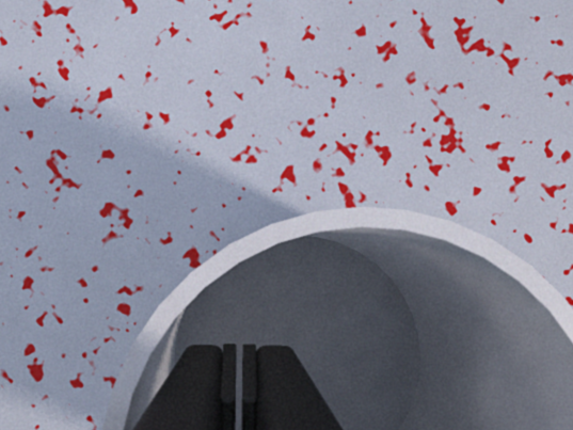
- which is deeper pixel (522, 343) or the mug seen at (400, 350)
= mug seen at (400, 350)
- How far is pixel (47, 213) from me, looking through this camera? Use millimeters. A rough figure will do. Just the number.
= 195
- Find the depth of pixel (161, 17). Use millimeters. A rough figure will do. Just the number.
= 201
- what's the real distance pixel (78, 228) to pixel (522, 343)
Use millimeters. A rough figure will do. Just the number.
= 130
- What's the depth of pixel (231, 185) in this frame? Use millimeters. A rough figure will do. Just the number.
= 200
- Depth estimate for pixel (78, 228), please. Use millimeters. A rough figure will do. Just the number.
= 196
- Please tell me the depth of pixel (111, 255) as seen from the camera. Use millimeters. A rough figure will do. Just the number.
= 196
- Compute the depth of pixel (227, 47) in camera coordinates. Use millimeters. A rough figure will do. Just the number.
= 202
